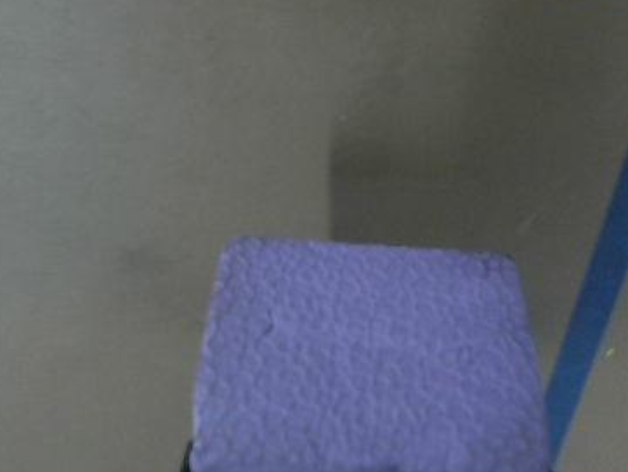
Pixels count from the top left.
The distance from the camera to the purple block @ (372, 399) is 12.9 cm.
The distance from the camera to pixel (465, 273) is 15.7 cm.
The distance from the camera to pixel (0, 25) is 18.0 cm.
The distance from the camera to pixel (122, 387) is 24.2 cm.
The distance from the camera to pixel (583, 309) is 21.7 cm.
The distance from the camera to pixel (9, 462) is 26.4 cm.
